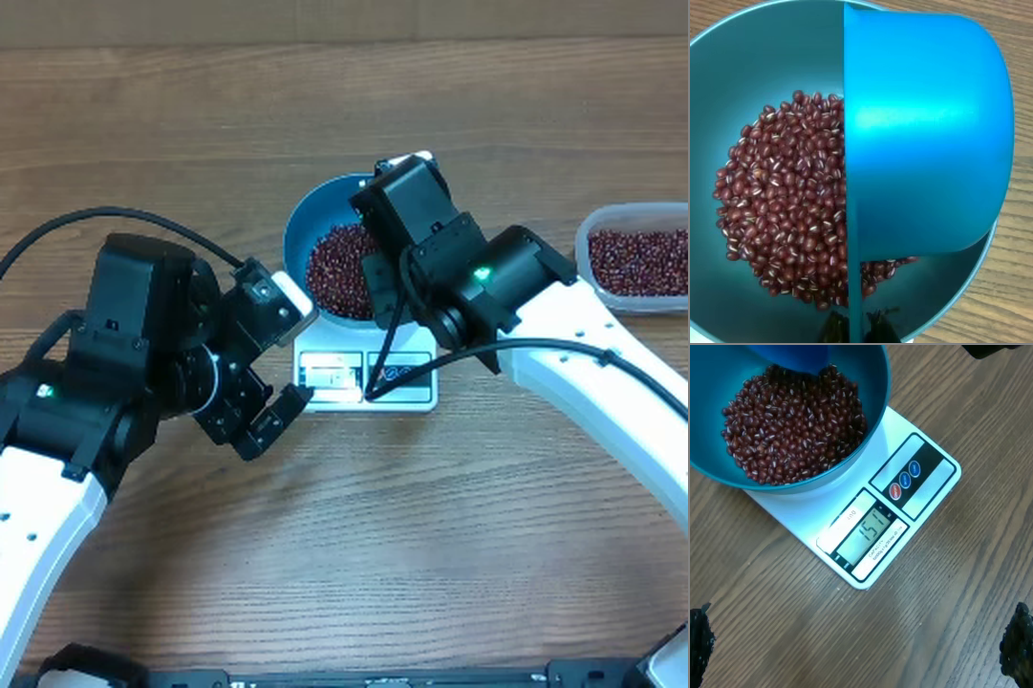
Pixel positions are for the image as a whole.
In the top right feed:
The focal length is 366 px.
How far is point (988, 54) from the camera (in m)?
0.098
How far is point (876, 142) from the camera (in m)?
0.089
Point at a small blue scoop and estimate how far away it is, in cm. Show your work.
Location: (928, 135)
Edges: (846, 133), (1013, 128)
Apparent size = √((1013 − 846)² + (133 − 128)²) = 167 px
Physical size ≈ 4.5 cm
Depth = focal length × physical size / apparent size = 366 × 4.5 / 167 = 9.9 cm
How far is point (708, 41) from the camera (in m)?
0.170
